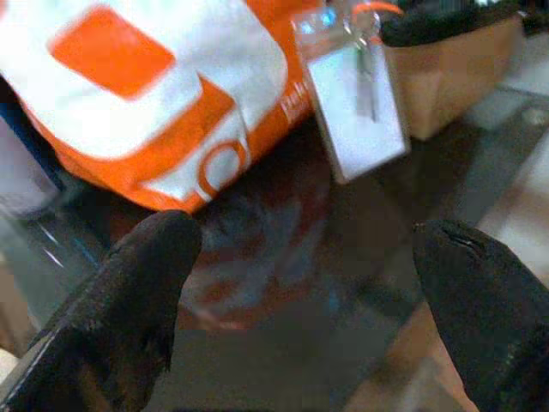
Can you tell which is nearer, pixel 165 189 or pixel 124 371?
pixel 124 371

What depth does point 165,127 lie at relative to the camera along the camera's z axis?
31.0 cm

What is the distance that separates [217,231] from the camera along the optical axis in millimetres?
339

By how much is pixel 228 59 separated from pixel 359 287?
0.233m

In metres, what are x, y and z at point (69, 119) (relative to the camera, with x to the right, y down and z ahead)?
(-0.177, -0.074, 0.297)

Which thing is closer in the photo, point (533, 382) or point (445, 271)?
point (533, 382)

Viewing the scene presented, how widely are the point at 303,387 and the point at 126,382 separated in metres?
0.202

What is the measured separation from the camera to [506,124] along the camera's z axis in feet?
1.313

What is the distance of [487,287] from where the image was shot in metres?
0.068

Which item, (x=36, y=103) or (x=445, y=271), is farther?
(x=36, y=103)

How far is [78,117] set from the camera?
29.4 centimetres

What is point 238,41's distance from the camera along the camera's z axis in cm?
32.3

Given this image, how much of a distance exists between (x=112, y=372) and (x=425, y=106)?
0.394 metres

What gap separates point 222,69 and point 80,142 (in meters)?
0.146

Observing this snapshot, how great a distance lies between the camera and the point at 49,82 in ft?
0.899

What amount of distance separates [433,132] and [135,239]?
401 mm

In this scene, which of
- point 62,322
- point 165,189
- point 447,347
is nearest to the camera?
point 62,322

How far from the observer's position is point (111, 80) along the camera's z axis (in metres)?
0.277

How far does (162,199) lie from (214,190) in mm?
54

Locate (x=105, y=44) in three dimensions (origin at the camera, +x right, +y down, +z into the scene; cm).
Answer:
(-13.0, -12.2, 26.3)

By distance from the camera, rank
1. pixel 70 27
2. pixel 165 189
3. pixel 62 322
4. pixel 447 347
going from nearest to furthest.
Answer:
pixel 62 322 → pixel 447 347 → pixel 70 27 → pixel 165 189

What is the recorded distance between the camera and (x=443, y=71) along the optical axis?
35.5 centimetres

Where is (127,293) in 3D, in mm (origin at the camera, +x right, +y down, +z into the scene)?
(-28, 16, 64)
